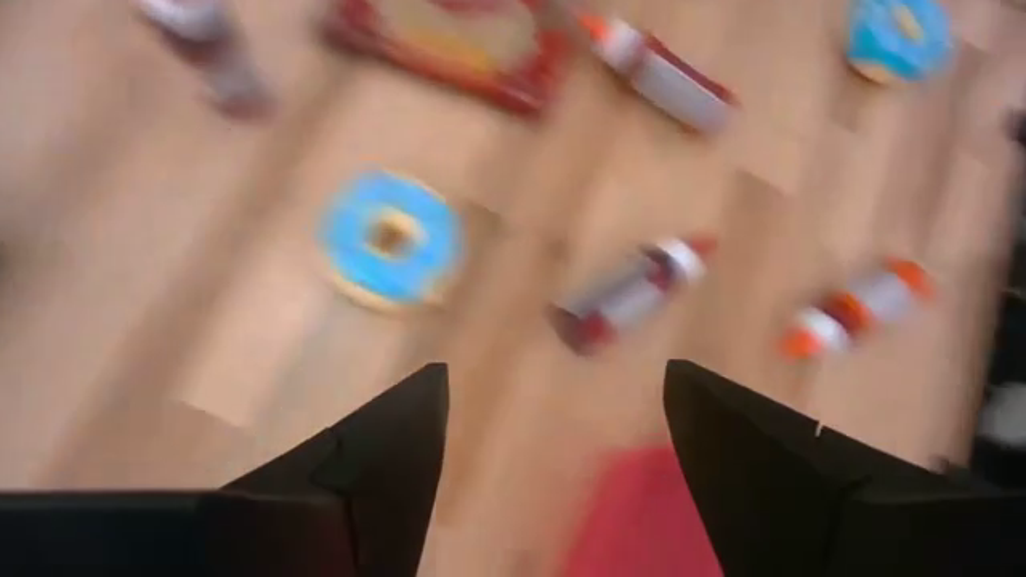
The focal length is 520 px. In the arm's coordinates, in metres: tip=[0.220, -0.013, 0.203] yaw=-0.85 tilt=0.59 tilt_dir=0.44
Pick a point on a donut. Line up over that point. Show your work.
Donut: pixel (393, 241)
Where the gripper would land: (470, 400)
Error right in the picture ~ -0.048 m
Error up in the picture ~ 0.089 m
Picture right, in the arm's axes = (cos(yaw), sin(yaw)) = (cos(-0.85), sin(-0.85)) = (0.660, -0.751)
Picture up, in the arm's axes = (-sin(yaw), cos(yaw)) = (0.751, 0.660)
Move = error right * picture right + error up * picture up = -0.048 * (0.660, -0.751) + 0.089 * (0.751, 0.660) = (0.035, 0.095) m
Target = tip + move = (0.220, -0.013) + (0.035, 0.095) = (0.255, 0.082) m
Length of the move = sqrt(0.035**2 + 0.095**2) = 0.101 m
Lined up before moving (within 0.02 m)? 0.101 >= 0.02, so no
